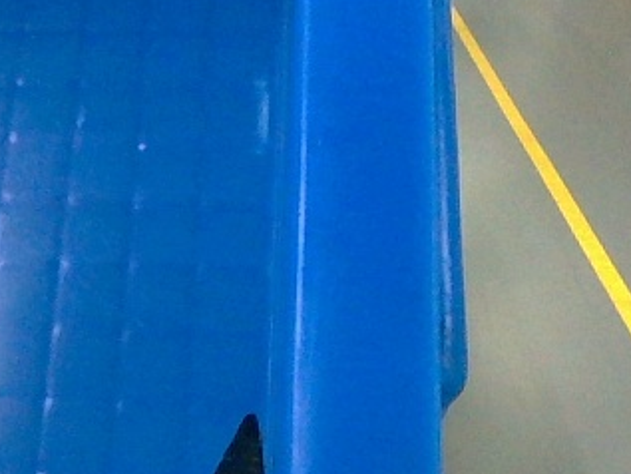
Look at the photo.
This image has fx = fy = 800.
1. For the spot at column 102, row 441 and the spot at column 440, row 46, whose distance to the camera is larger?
the spot at column 102, row 441
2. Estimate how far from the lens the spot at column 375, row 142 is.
3.3 inches from the camera.
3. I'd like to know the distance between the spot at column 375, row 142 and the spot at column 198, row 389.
My estimate is 6.2 inches.
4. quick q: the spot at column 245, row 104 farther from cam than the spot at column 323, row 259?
Yep
